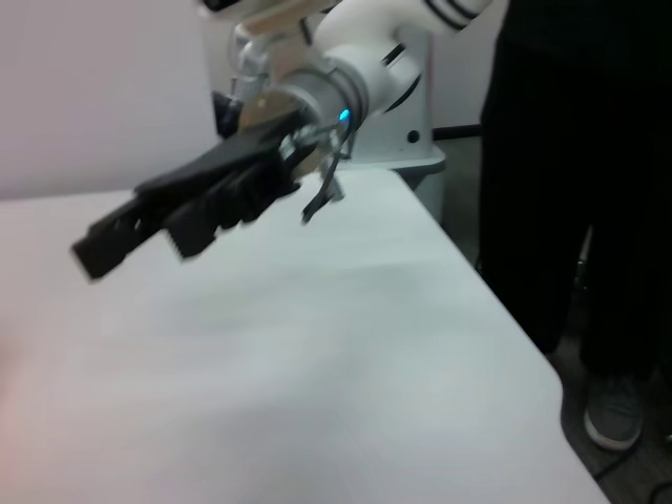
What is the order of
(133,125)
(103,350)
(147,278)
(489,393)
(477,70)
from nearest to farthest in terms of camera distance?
(489,393) < (103,350) < (147,278) < (133,125) < (477,70)

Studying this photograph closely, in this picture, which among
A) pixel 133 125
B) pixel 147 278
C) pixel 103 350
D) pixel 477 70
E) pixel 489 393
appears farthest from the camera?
pixel 477 70

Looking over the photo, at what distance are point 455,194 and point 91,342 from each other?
195.1 cm

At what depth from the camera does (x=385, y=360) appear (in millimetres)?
448

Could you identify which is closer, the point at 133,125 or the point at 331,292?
the point at 331,292

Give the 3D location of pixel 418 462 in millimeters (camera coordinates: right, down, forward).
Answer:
(51, 119, 367)

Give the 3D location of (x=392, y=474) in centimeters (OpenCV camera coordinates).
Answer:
(3.5, 12.3, 36.1)

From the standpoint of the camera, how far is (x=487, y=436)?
0.383 metres

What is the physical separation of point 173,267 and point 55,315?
0.349 feet

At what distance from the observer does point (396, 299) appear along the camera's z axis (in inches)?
20.23

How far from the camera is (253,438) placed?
1.275 ft

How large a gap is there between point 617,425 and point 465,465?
992 millimetres

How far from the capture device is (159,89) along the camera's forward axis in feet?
2.301

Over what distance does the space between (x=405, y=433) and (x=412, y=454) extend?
1.7 cm

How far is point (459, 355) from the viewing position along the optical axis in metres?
0.449

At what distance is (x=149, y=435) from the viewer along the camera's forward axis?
0.394 metres

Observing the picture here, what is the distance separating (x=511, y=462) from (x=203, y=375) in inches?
8.19

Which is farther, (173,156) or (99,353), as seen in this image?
(173,156)

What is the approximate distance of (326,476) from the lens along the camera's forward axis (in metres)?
0.361

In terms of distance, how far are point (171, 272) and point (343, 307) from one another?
0.164m

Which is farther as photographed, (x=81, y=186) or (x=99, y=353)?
(x=81, y=186)

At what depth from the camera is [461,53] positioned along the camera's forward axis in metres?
2.524

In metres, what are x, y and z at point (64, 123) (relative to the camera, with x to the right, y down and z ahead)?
(-0.283, -0.141, 0.692)
